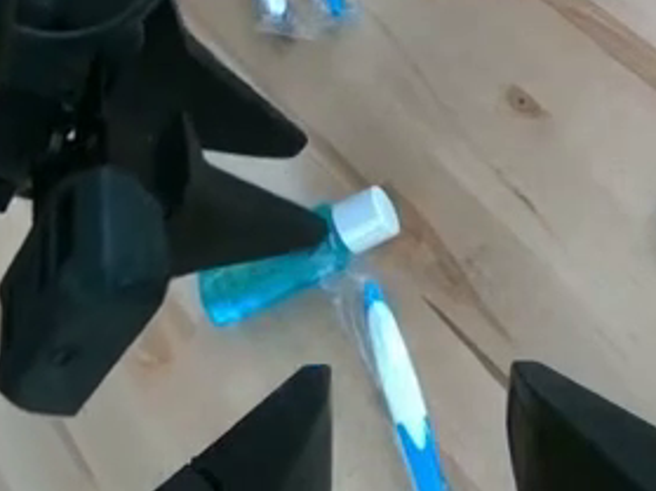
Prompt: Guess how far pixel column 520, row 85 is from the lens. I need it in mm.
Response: About 312 mm from the camera.

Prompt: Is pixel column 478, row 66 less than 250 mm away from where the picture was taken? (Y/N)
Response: N

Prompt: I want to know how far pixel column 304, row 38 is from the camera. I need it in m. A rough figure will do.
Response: 0.37 m, roughly.

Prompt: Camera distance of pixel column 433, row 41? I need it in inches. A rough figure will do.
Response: About 13 in from the camera.

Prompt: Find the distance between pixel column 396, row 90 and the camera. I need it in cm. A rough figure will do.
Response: Its depth is about 34 cm.

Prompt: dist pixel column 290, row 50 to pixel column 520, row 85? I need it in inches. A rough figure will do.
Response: Approximately 5 in.

